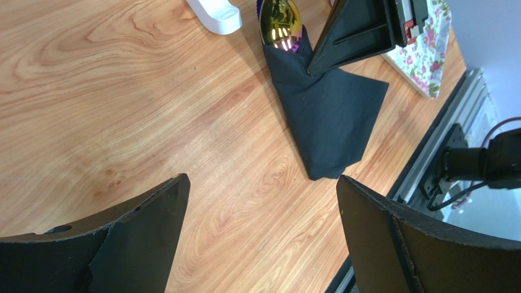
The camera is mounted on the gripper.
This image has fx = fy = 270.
How far am I from the napkin located at (x=330, y=116), measured at the fingertips?
A) 18.0 cm B) 11.0 cm
Answer:
A
